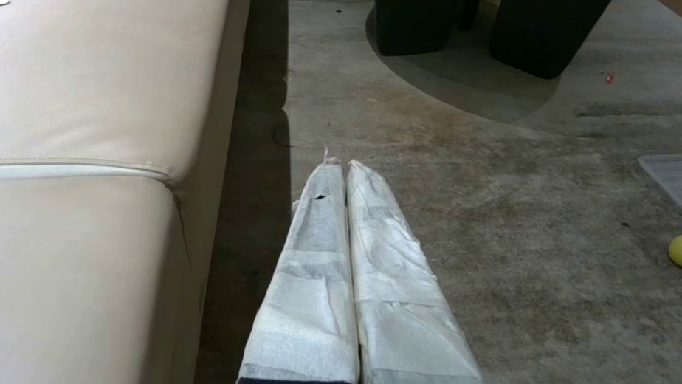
measured distance the beige sofa located at <9, 114> to the point at <319, 92>:
94.6 cm.
nearer item, the point at <319, 92> vs the beige sofa located at <9, 114>:
The beige sofa located at <9, 114>.
depth of the point at <54, 182>:
43.7 cm.
sensor-to-point at <588, 42> distance:
172.9 cm.
straight-line distance the point at <476, 225> to the point at <588, 42>:
106.2 cm.
closest to lens, the point at <84, 56> or the point at <19, 360>:
The point at <19, 360>.
the point at <476, 225> range from camera:
104.6 cm.
